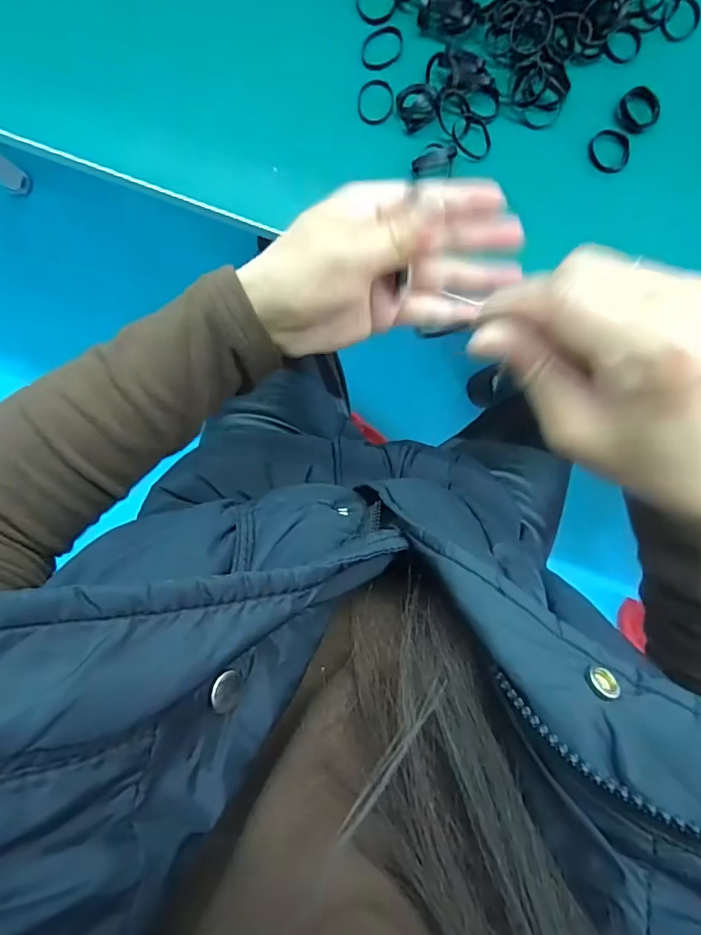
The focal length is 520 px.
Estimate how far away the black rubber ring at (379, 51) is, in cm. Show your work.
Edges: (382, 27), (382, 70)
Real size ~ 2.9 cm
Apparent size = 70 - 27 = 43 px
Distance = focal length * real size / apparent size = 520 * 2.9 / 43 = 35.1 cm
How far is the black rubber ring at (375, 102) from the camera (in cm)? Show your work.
Edges: (375, 79), (375, 126)
Real size ~ 3.1 cm
Apparent size = 126 - 79 = 47 px
Distance = focal length * real size / apparent size = 520 * 3.1 / 47 = 34.3 cm
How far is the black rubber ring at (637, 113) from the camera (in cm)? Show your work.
Edges: (638, 86), (638, 135)
Real size ~ 3.3 cm
Apparent size = 135 - 86 = 49 px
Distance = focal length * real size / apparent size = 520 * 3.3 / 49 = 35.0 cm
